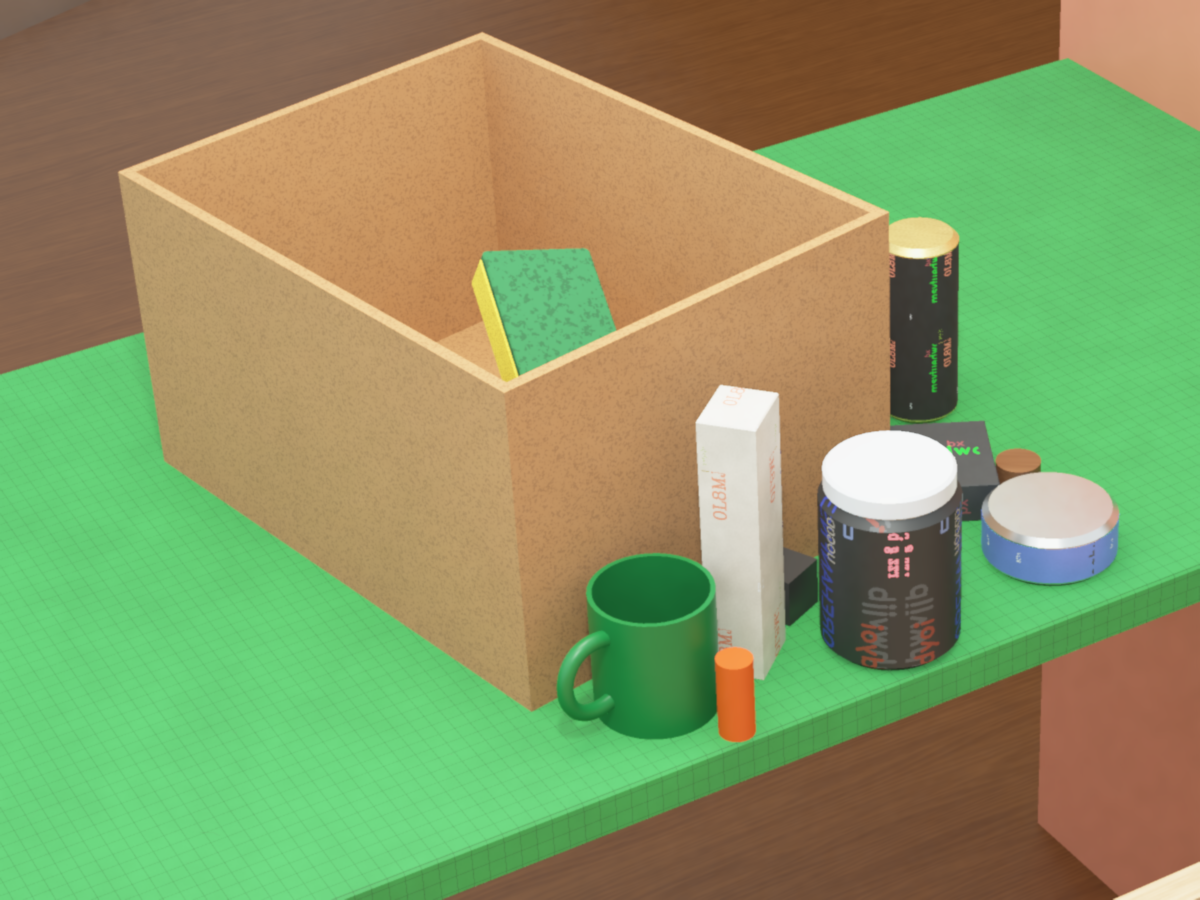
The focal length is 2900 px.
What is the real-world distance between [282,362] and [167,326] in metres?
0.14

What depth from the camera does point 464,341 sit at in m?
2.10

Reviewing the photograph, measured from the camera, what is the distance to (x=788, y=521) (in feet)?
5.94

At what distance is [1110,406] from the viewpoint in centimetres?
197.7

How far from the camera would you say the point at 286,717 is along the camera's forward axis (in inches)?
68.05

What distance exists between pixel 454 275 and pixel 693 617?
0.51 m

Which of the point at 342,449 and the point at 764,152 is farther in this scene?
the point at 764,152

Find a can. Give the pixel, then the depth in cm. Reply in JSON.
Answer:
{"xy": [1049, 529], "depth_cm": 179.0}

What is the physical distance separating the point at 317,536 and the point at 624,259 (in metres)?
0.30

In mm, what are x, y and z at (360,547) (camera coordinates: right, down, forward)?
(-149, 61, 1809)

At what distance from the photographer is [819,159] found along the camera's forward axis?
7.629 feet

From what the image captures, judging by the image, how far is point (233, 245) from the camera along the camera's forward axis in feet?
5.86

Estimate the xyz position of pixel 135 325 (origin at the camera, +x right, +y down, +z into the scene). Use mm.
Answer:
(-626, -168, 3907)

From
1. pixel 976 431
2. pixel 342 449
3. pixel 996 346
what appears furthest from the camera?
pixel 996 346

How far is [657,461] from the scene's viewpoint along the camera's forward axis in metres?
1.71

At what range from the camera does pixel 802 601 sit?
1.78m

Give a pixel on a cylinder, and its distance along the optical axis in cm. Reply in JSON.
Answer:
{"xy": [735, 694], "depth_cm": 166.5}

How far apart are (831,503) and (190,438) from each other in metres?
0.48

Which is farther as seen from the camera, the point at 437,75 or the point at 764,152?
the point at 764,152
